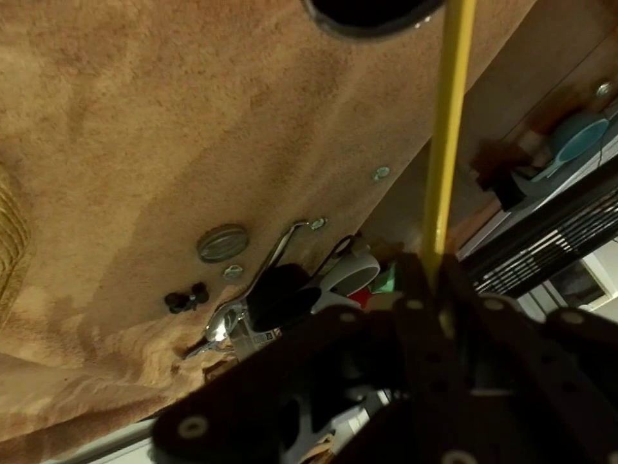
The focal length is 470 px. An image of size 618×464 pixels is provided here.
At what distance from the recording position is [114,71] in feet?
0.74

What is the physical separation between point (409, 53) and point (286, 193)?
0.14 m

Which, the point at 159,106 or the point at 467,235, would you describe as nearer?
the point at 159,106

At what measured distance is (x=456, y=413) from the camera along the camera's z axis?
7.8 centimetres

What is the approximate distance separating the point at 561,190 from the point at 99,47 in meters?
0.63

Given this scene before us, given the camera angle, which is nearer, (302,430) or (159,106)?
(302,430)

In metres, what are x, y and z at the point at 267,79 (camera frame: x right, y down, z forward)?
(-0.023, -0.087, 0.273)

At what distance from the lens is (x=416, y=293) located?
0.13 metres

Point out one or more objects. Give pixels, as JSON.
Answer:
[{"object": "pencil", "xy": [450, 116]}]

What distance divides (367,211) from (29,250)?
0.30 m

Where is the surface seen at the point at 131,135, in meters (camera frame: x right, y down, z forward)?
(-0.096, -0.052, 0.263)

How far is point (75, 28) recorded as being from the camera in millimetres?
202

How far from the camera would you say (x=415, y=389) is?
0.282 ft

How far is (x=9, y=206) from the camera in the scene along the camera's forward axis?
0.771 ft

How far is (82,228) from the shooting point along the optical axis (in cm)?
31.1

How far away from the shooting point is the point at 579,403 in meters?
0.08

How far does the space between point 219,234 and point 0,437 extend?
1.144 ft

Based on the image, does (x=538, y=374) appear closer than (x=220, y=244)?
Yes
